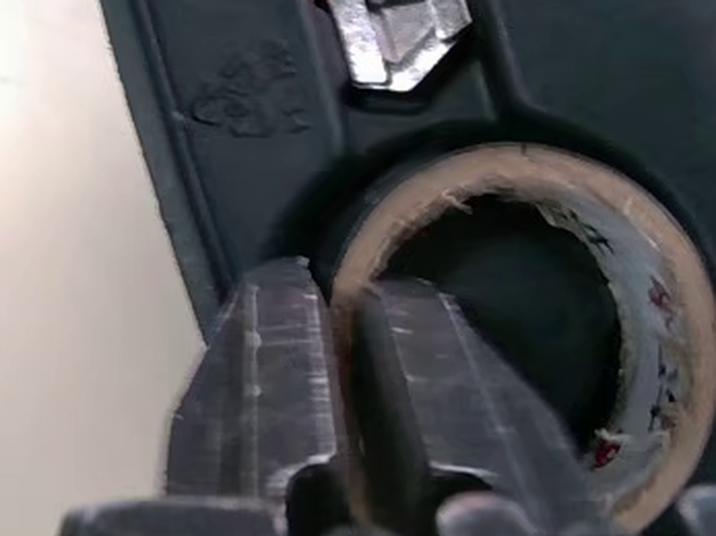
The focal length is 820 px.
What depth would a depth sensor at the camera report for the spot at pixel (x=395, y=161) (cm)? Answer in JSON.
Answer:
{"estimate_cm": 11.2}
Okay, the spot at pixel (x=378, y=161) versus the spot at pixel (x=58, y=42): which one's closer to the camera? Answer in JSON.
Answer:
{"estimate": "spot at pixel (x=378, y=161)"}
Could you estimate how much farther the spot at pixel (x=1, y=104) is from the camera than the small black tape roll @ (x=562, y=320) (cm)? Answer in JSON.
Answer:
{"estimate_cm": 2.3}
the depth at the spot at pixel (x=700, y=388) (cm)? Answer in JSON.
Answer:
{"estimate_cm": 10.7}
The spot at pixel (x=477, y=271) — depth (cm)? Answer in JSON.
Answer:
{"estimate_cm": 11.1}
Measure how far the small black tape roll @ (x=562, y=320) and the spot at pixel (x=700, y=388) are from each other. (in cm) Answer in JSON.
Answer:
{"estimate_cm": 1.8}
